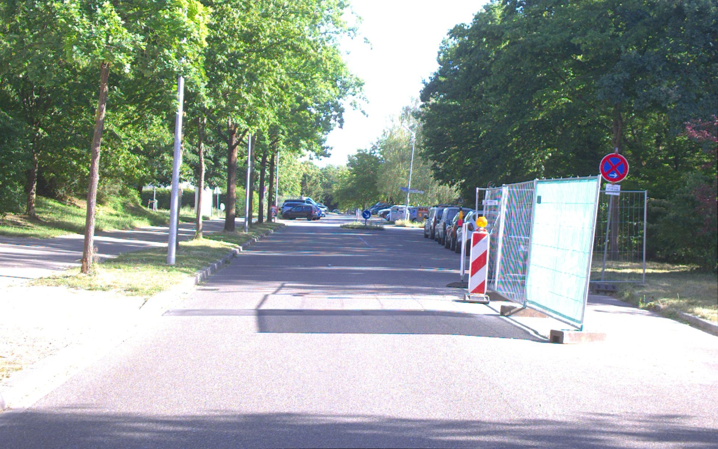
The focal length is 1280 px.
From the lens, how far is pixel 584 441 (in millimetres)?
8548

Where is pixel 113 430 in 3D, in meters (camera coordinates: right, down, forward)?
(-1.68, 1.44, 8.84)

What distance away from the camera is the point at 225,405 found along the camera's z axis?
1007cm

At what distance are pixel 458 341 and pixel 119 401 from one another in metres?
5.57

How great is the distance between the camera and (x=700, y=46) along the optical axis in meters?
33.5

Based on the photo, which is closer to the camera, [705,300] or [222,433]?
[222,433]

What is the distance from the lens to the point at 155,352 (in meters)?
13.5

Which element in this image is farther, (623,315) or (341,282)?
(341,282)

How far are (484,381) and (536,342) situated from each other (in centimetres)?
377

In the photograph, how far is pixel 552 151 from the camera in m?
48.1

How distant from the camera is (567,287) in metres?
16.9

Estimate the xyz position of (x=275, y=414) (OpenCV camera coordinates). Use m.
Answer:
(-0.60, 1.44, 9.54)

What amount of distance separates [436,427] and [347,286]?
16.0 metres

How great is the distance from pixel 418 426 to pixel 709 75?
26684 millimetres

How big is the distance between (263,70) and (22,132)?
881 cm

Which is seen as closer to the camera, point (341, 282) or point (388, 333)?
point (388, 333)

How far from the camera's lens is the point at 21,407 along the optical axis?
383 inches

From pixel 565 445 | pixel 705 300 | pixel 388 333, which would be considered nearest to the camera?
pixel 565 445

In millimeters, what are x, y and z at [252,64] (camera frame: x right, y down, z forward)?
(-3390, -5028, 41824)

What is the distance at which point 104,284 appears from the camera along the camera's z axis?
20945mm

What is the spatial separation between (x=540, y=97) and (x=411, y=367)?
33600 mm

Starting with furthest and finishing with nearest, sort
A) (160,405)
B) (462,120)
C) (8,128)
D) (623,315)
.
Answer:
(462,120) > (8,128) > (623,315) > (160,405)

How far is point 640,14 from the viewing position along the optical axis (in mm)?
35220
